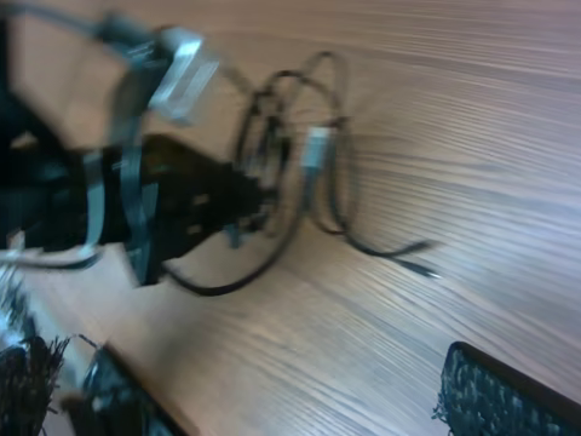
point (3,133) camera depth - 6.1 in.
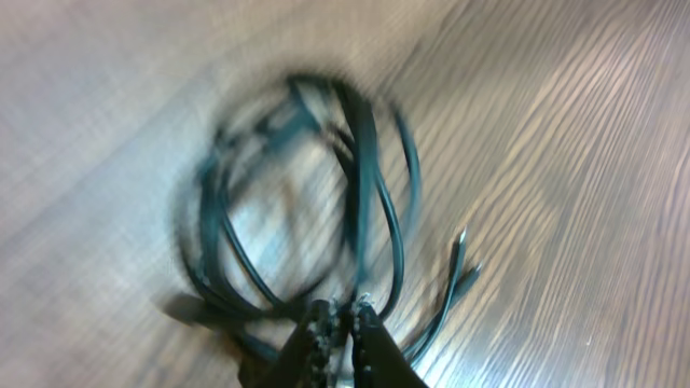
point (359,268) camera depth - 9.6 in.
